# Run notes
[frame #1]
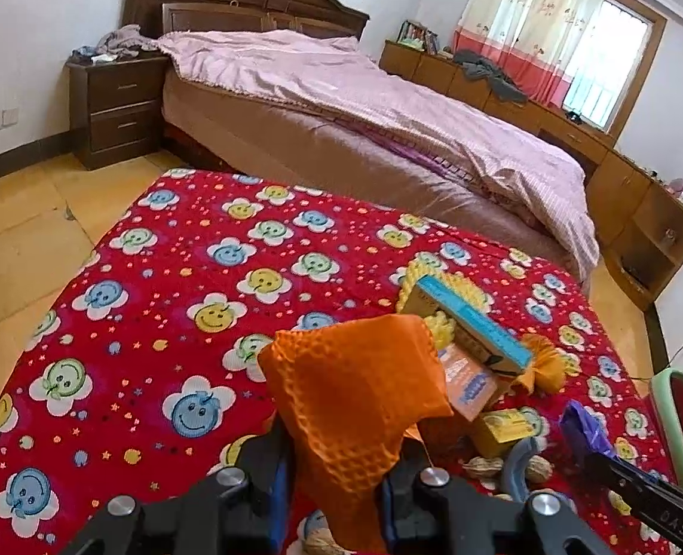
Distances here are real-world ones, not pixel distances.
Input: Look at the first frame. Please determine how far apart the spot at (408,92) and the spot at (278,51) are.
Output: 73.9 cm
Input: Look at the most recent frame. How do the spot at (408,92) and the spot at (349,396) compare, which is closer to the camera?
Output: The spot at (349,396)
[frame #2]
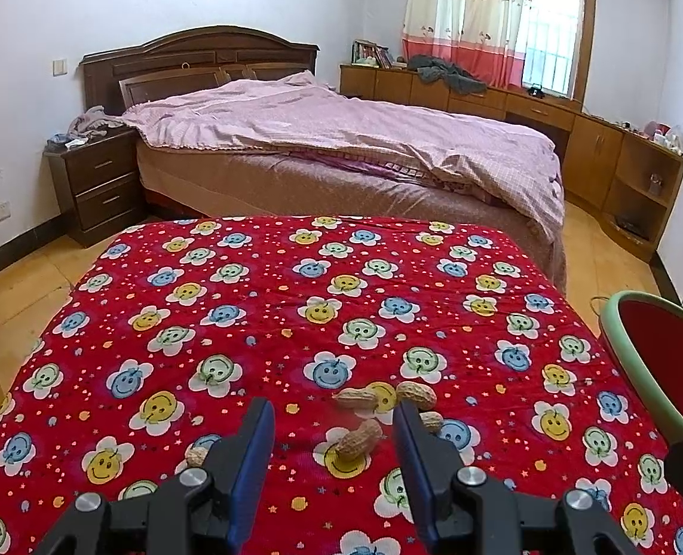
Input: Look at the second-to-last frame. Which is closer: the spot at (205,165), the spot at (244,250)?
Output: The spot at (244,250)
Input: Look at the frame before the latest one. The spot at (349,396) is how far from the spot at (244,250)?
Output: 23.7 cm
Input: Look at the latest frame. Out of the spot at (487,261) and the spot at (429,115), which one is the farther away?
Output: The spot at (429,115)
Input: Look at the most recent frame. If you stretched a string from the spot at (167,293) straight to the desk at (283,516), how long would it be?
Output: 25.3 cm
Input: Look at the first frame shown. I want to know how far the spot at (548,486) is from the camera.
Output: 19.3 cm
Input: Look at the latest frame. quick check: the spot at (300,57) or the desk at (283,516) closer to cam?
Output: The desk at (283,516)
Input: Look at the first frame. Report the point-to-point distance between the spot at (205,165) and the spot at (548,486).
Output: 161.2 cm
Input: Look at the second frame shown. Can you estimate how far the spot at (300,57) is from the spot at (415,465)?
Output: 334.2 cm
